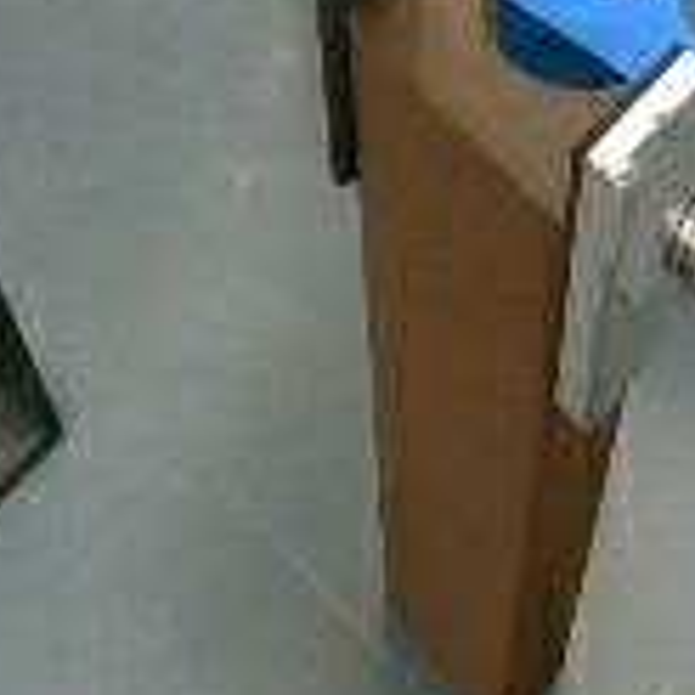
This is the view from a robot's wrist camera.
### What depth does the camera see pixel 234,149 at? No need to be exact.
36 cm

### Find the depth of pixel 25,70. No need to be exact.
39 cm

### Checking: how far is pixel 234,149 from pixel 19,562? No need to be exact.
15 cm

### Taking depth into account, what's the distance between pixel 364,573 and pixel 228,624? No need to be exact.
4 cm

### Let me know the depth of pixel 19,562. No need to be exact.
28 cm

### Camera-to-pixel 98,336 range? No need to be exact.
32 cm

